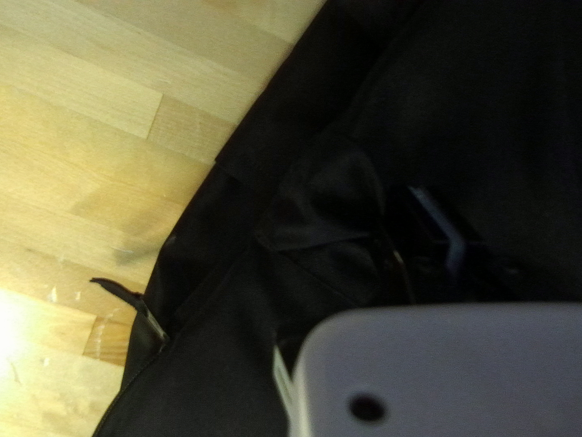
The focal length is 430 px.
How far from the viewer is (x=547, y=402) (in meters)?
0.068

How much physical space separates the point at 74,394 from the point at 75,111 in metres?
0.178

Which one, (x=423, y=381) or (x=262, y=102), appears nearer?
(x=423, y=381)

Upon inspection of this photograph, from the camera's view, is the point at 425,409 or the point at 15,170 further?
the point at 15,170

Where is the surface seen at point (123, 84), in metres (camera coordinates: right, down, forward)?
(-0.095, -0.076, 0.232)

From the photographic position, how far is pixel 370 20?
25.7 centimetres

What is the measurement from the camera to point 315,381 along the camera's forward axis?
0.230ft

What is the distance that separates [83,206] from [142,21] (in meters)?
0.111

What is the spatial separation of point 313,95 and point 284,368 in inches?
7.64

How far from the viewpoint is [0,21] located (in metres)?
0.209

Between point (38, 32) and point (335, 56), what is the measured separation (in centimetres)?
16.7

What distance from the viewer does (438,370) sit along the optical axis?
71mm

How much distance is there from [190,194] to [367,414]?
20.8cm

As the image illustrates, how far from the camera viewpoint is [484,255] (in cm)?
12.4

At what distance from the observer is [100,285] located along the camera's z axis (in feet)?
0.825

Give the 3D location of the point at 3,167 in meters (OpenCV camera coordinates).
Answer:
(-0.162, -0.029, 0.223)

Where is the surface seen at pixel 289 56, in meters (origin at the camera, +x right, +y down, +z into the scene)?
(-0.001, -0.097, 0.254)

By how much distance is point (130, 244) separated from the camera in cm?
25.1

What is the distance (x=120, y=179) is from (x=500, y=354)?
0.220 meters

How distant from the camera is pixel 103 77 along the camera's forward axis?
0.228 meters

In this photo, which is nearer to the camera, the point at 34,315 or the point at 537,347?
the point at 537,347
